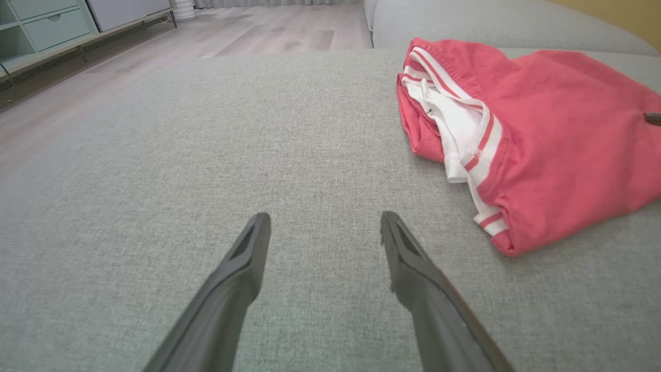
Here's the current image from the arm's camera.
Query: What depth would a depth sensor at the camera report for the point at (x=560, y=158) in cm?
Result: 16.4
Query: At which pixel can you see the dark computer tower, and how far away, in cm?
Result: no dark computer tower in this image
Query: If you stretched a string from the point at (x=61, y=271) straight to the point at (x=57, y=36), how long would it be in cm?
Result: 205.6
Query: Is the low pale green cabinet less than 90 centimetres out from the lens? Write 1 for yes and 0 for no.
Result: 0
